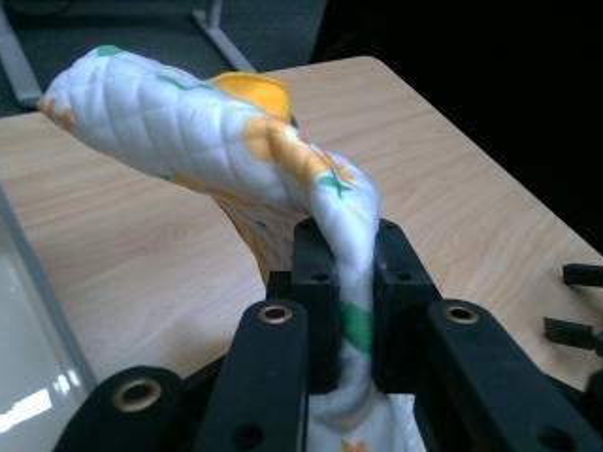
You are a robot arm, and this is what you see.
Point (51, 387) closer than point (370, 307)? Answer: no
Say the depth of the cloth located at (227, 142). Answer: It's 9.9cm away.
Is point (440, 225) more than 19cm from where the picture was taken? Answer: yes
